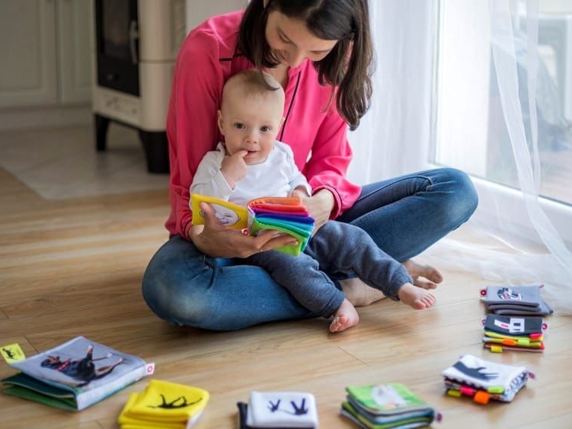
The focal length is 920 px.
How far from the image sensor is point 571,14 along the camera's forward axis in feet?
7.69

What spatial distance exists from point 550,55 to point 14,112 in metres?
2.61

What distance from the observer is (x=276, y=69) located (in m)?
1.95

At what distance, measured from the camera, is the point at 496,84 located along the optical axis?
252cm

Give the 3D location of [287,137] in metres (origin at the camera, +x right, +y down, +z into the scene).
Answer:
(0.00, -0.17, 2.01)

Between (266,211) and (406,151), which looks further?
(406,151)

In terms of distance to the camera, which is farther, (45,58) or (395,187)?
(45,58)

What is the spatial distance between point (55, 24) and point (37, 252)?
202 centimetres

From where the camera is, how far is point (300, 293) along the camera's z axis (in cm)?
188

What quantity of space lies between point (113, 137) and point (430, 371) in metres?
2.72

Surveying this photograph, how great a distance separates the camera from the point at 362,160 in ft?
8.83

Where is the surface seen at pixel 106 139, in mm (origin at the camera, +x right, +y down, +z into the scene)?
(-756, -314, 3863)

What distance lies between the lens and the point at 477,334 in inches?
74.5

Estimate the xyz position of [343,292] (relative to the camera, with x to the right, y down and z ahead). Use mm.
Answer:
(121, 166, 1960)

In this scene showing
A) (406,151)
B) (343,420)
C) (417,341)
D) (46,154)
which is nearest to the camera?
(343,420)

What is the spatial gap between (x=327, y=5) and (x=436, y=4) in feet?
3.25

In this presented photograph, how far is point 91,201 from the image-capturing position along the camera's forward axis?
119 inches

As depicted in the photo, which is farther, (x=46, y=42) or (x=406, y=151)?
(x=46, y=42)

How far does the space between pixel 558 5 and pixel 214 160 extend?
1042 millimetres

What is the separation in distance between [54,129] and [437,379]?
2.98m

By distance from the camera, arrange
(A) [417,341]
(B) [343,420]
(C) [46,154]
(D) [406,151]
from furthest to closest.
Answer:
(C) [46,154]
(D) [406,151]
(A) [417,341]
(B) [343,420]

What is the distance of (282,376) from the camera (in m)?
1.68

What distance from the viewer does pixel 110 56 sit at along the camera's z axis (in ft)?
12.0
